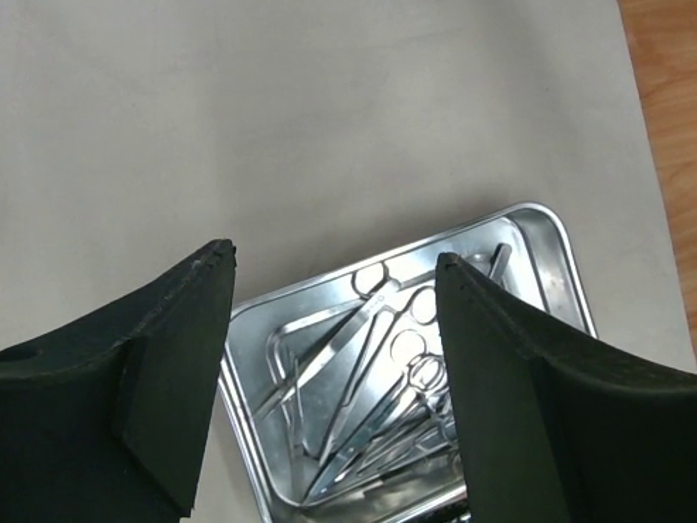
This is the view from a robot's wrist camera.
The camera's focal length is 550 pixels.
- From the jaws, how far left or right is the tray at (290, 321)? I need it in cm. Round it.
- 3 centimetres to the left
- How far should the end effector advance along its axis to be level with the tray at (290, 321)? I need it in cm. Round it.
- 9 centimetres
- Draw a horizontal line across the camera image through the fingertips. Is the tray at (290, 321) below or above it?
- below
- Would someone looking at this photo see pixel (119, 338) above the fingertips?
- no
